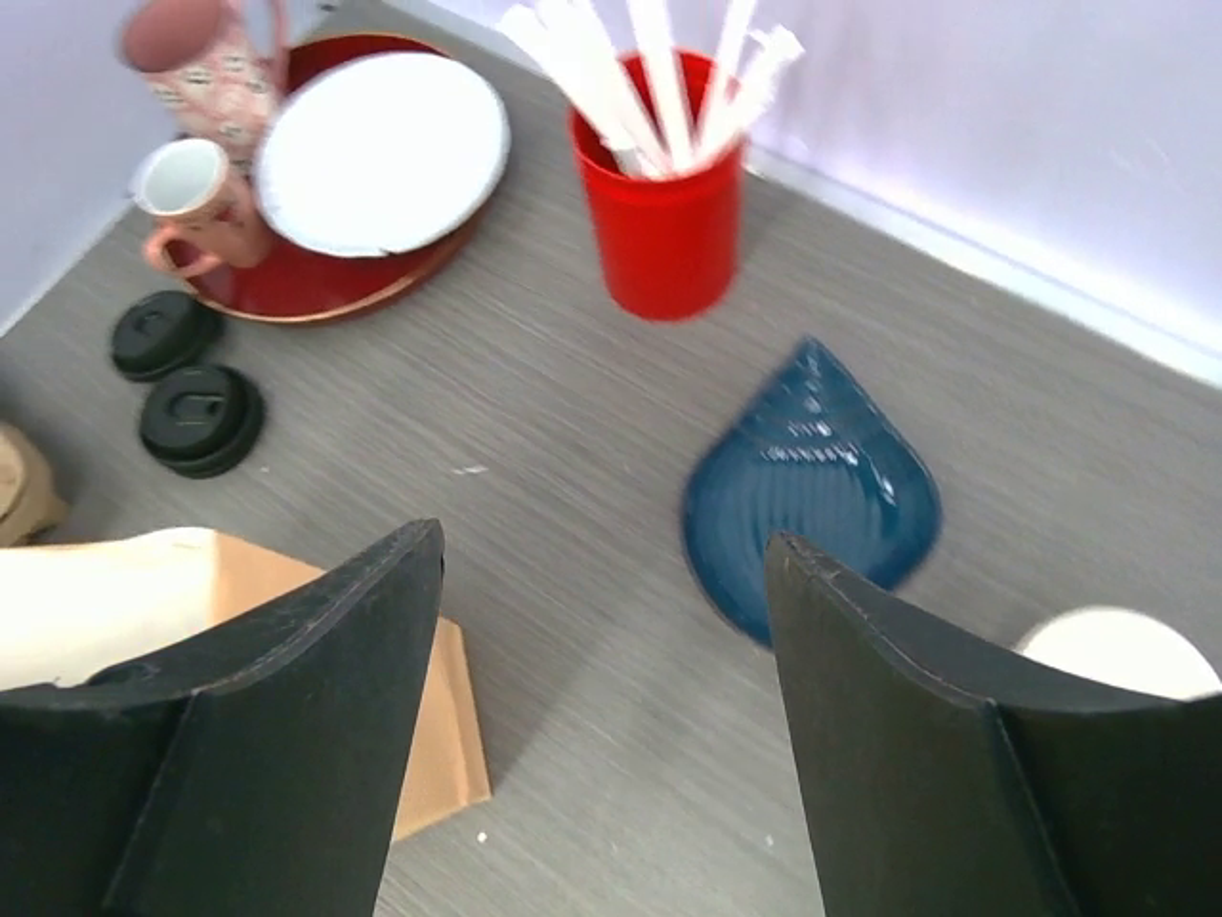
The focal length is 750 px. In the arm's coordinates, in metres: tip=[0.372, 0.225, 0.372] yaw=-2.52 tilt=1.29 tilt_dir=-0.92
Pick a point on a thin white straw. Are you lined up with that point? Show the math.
Thin white straw: at (659, 39)
Going straight down, the gripper lands at: (657, 712)
Error right in the image ≈ 0.014 m
Error up in the image ≈ 0.369 m
Image right, in the arm's axes = (cos(yaw), sin(yaw)) = (cos(-2.52), sin(-2.52)) = (-0.813, -0.582)
Image up, in the arm's axes = (-sin(yaw), cos(yaw)) = (0.582, -0.813)
Move = error right * image right + error up * image up = 0.014 * (-0.813, -0.582) + 0.369 * (0.582, -0.813) = (0.203, -0.308) m
Target = tip + move = (0.372, 0.225) + (0.203, -0.308) = (0.575, -0.083) m
Distance to move = sqrt(0.203^2 + (-0.308)^2) = 0.369 m
Lined up (within 0.02 m)? 0.369 >= 0.02, so no
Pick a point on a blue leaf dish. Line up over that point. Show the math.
Blue leaf dish: at (812, 463)
Going straight down, the gripper lands at: (657, 712)
Error right in the image ≈ 0.106 m
Error up in the image ≈ 0.155 m
Image right, in the arm's axes = (cos(yaw), sin(yaw)) = (cos(-2.52), sin(-2.52)) = (-0.813, -0.582)
Image up, in the arm's axes = (-sin(yaw), cos(yaw)) = (0.582, -0.813)
Move = error right * image right + error up * image up = 0.106 * (-0.813, -0.582) + 0.155 * (0.582, -0.813) = (0.004, -0.188) m
Target = tip + move = (0.372, 0.225) + (0.004, -0.188) = (0.376, 0.037) m
Distance to move = sqrt(0.004^2 + (-0.188)^2) = 0.188 m
Lined up to begin with (within 0.02 m)? 0.188 >= 0.02, so no
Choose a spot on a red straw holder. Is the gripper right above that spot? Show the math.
Red straw holder: at (663, 234)
Going straight down, the gripper lands at: (657, 712)
Error right in the image ≈ 0.013 m
Error up in the image ≈ 0.275 m
Image right, in the arm's axes = (cos(yaw), sin(yaw)) = (cos(-2.52), sin(-2.52)) = (-0.813, -0.582)
Image up, in the arm's axes = (-sin(yaw), cos(yaw)) = (0.582, -0.813)
Move = error right * image right + error up * image up = 0.013 * (-0.813, -0.582) + 0.275 * (0.582, -0.813) = (0.149, -0.231) m
Target = tip + move = (0.372, 0.225) + (0.149, -0.231) = (0.521, -0.006) m
Distance to move = sqrt(0.149^2 + (-0.231)^2) = 0.275 m
Lined up (within 0.02 m)? 0.275 >= 0.02, so no
